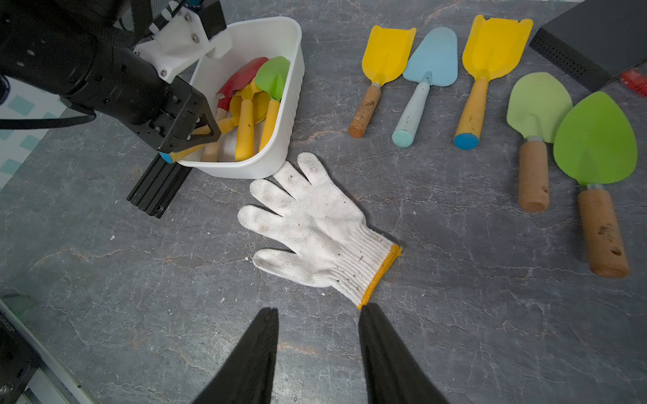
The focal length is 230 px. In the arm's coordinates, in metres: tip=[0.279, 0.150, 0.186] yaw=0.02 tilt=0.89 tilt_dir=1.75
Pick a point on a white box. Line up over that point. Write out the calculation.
White box: pixel (266, 37)
Going straight down, the gripper lands at: (350, 309)
Gap right in the image: about -0.116 m
Gap up in the image: about 0.384 m
Image right, in the arm's axes = (cos(yaw), sin(yaw)) = (cos(0.02), sin(0.02)) = (1.000, 0.020)
Image up, in the arm's axes = (-sin(yaw), cos(yaw)) = (-0.020, 1.000)
Move = gap right * image right + gap up * image up = -0.116 * (1.000, 0.020) + 0.384 * (-0.020, 1.000) = (-0.124, 0.382) m
Goal = tip + move = (0.279, 0.150) + (-0.124, 0.382) = (0.155, 0.532) m
Distance to move = sqrt((-0.124)^2 + 0.382^2) = 0.402 m
Lined up to begin with (within 0.02 m)? 0.402 >= 0.02, so no
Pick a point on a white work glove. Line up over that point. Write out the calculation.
White work glove: pixel (342, 257)
Going straight down, the gripper lands at: (350, 309)
Gap right in the image: about -0.006 m
Gap up in the image: about 0.052 m
Image right, in the arm's axes = (cos(yaw), sin(yaw)) = (cos(0.02), sin(0.02)) = (1.000, 0.020)
Image up, in the arm's axes = (-sin(yaw), cos(yaw)) = (-0.020, 1.000)
Move = gap right * image right + gap up * image up = -0.006 * (1.000, 0.020) + 0.052 * (-0.020, 1.000) = (-0.007, 0.052) m
Goal = tip + move = (0.279, 0.150) + (-0.007, 0.052) = (0.272, 0.202) m
Distance to move = sqrt((-0.007)^2 + 0.052^2) = 0.052 m
Lined up to begin with (within 0.02 m)? 0.052 >= 0.02, so no
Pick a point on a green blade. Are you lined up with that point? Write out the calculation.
Green blade: pixel (540, 104)
Going straight down, the gripper lands at: (350, 309)
Gap right in the image: about 0.254 m
Gap up in the image: about 0.224 m
Image right, in the arm's axes = (cos(yaw), sin(yaw)) = (cos(0.02), sin(0.02)) = (1.000, 0.020)
Image up, in the arm's axes = (-sin(yaw), cos(yaw)) = (-0.020, 1.000)
Move = gap right * image right + gap up * image up = 0.254 * (1.000, 0.020) + 0.224 * (-0.020, 1.000) = (0.250, 0.229) m
Goal = tip + move = (0.279, 0.150) + (0.250, 0.229) = (0.529, 0.379) m
Distance to move = sqrt(0.250^2 + 0.229^2) = 0.339 m
Lined up (within 0.02 m)? 0.339 >= 0.02, so no
